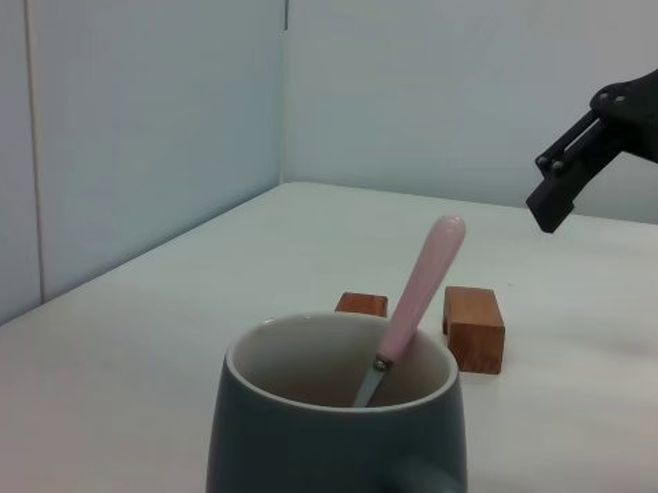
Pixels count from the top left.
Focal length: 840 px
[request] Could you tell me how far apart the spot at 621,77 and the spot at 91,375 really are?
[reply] Close to 0.573 m.
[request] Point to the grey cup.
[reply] 328,473
